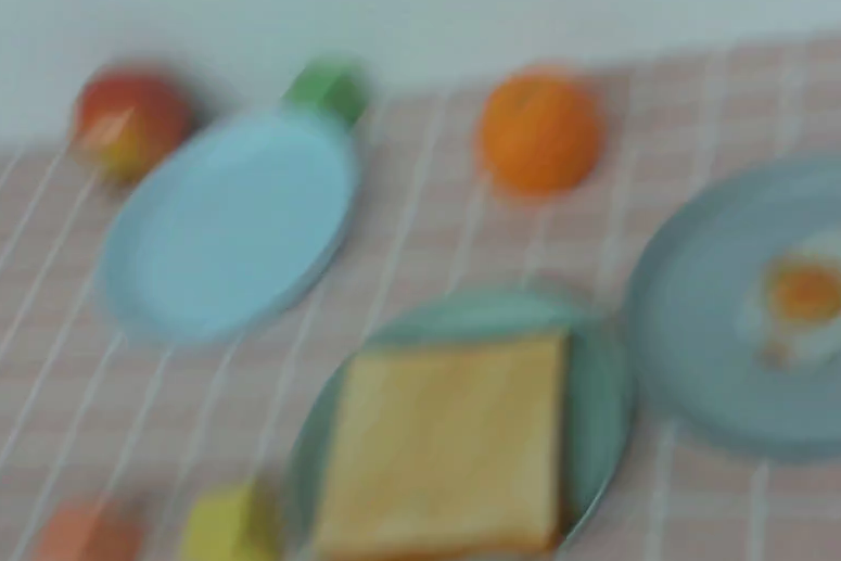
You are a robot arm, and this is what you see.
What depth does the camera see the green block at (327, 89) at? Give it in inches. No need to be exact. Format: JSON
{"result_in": 27}
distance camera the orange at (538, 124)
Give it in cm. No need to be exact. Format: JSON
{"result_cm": 56}
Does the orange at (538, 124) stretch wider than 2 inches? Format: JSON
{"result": true}
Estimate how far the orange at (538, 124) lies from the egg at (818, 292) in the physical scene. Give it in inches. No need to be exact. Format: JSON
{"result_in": 7}
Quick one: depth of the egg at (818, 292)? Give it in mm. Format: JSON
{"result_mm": 507}
